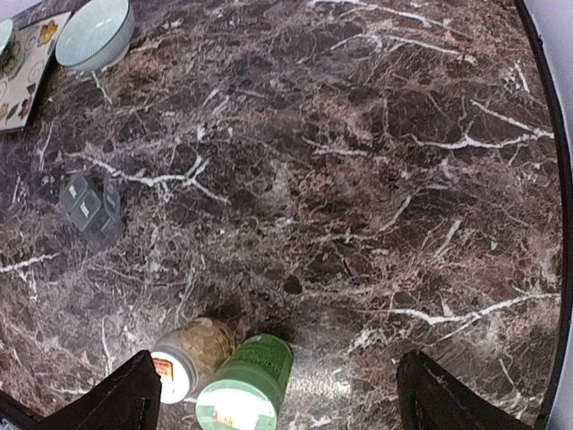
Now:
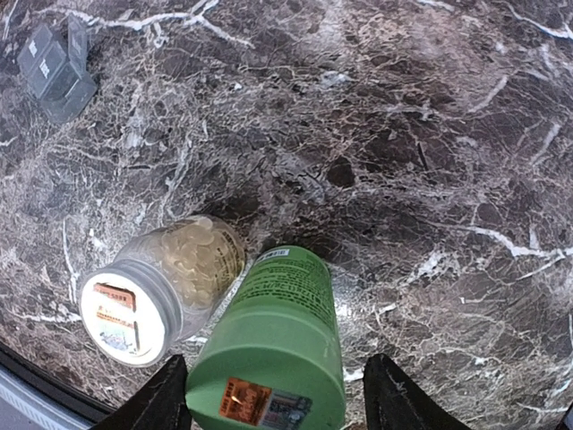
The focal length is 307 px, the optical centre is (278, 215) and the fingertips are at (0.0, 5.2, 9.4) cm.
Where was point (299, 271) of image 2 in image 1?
[263, 349]
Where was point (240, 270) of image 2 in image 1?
[232, 351]
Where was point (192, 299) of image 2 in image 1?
[201, 371]
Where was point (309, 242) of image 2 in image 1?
[276, 331]
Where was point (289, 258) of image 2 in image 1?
[259, 341]
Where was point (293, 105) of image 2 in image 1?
[258, 243]
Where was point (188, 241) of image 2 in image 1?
[197, 334]
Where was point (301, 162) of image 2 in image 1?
[266, 280]
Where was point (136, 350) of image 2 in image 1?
[172, 393]
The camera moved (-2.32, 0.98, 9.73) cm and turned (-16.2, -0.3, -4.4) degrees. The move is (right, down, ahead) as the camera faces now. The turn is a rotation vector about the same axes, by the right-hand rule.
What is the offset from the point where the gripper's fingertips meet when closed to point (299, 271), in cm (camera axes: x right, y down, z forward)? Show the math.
In image 1: (263, 349)
Lens distortion: small
Without the rotation = (263, 349) rotated by (16.2, 0.3, 4.4) degrees = (259, 253)
Disparity in x = 259 - 299 = -40 px
Pixels from centre = 259 - 278 = -19 px
Depth = (focal length · move right - pixels from centre · move ahead) / disparity = (307 · (-2.32) - (-19) · 9.73) / (-40) = (-712.24 - (-184.87)) / (-40) = -527.37 / (-40) = 13.2 cm
Right of the camera = (x - centre x) · depth / focal length = (299 - 278) · 13.2 / 307 = 0.9 cm
Down from the camera = (y - centre y) · depth / focal length = (271 - 215) · 13.2 / 307 = 2.4 cm
Offset = (right, down, depth) - fingertips = (0.9, 2.4, 13.2) - (0.0, 5.2, 9.4) = (0.9, -2.8, 3.8) cm
Between the fingers? no
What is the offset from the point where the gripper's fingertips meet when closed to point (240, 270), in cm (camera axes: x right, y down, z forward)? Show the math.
In image 1: (232, 351)
Lens distortion: too large to triangulate
Depth by eye ≈ 17.2 cm
Right of the camera = (x - centre x) · depth / focal length = (240 - 278) · 17.2 / 307 = -2.1 cm
Down from the camera = (y - centre y) · depth / focal length = (270 - 215) · 17.2 / 307 = 3.1 cm
Offset = (right, down, depth) - fingertips = (-2.1, 3.1, 17.2) - (0.0, 5.2, 9.4) = (-2.1, -2.1, 7.8) cm
Between the fingers? no
